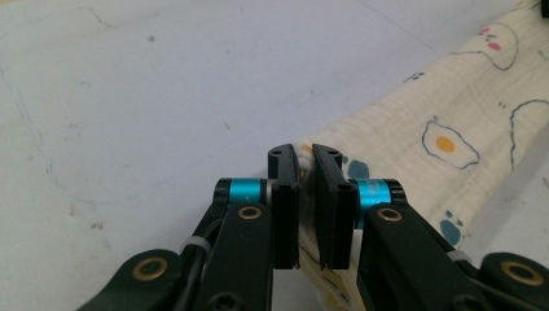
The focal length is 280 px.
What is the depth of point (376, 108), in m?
0.147
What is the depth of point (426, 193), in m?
0.119
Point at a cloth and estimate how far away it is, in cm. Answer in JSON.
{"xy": [443, 136], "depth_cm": 14.8}
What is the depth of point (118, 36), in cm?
21.0
